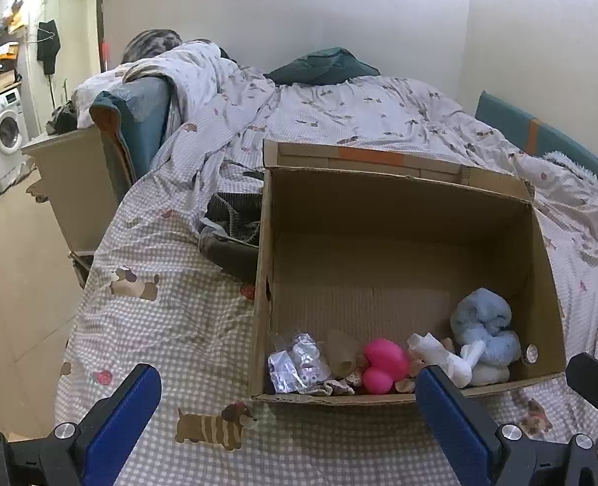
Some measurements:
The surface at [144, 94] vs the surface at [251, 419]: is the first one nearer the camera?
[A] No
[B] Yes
A
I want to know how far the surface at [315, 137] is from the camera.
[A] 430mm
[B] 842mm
B
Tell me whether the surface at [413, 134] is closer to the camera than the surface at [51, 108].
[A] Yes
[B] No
A
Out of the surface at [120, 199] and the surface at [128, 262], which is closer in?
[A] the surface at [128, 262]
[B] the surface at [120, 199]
A
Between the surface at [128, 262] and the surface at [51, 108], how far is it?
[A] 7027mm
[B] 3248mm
B
